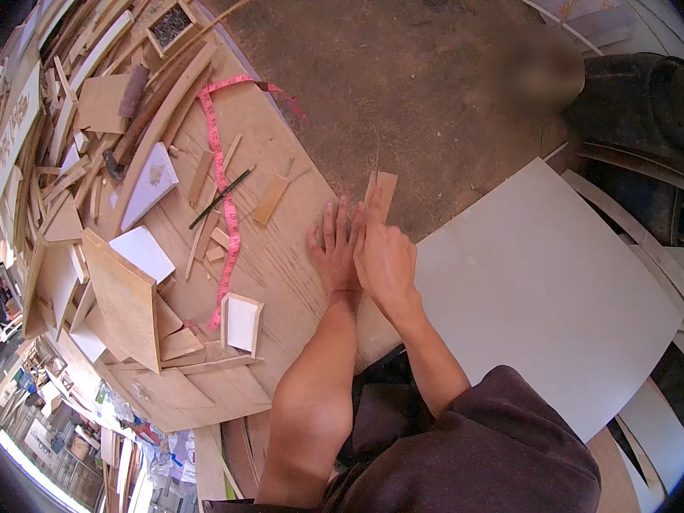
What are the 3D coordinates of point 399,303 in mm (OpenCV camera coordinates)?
(68, 56, 304)

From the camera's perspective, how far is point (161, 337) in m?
0.492

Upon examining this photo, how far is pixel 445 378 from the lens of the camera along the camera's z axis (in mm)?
308

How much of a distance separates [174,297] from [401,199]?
0.978 meters

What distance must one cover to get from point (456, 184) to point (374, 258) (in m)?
1.003

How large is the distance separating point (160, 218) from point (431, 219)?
1084 mm

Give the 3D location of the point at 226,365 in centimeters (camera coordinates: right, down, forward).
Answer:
(-27.6, 26.0, 54.3)

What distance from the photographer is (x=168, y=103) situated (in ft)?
1.012

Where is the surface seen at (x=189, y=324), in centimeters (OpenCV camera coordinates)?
(-34.4, 15.5, 50.9)

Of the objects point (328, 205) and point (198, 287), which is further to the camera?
point (198, 287)

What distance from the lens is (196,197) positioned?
41.5cm

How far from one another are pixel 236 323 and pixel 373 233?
0.350m

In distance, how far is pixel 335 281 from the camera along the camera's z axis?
44.2cm

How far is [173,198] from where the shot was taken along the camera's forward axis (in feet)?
1.358

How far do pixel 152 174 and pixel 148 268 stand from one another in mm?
181

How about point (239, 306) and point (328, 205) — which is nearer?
point (328, 205)

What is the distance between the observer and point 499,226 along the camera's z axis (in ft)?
3.502

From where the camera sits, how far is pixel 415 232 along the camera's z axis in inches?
46.67

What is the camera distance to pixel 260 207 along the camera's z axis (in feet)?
1.411

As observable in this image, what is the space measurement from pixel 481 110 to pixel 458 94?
13.9 centimetres
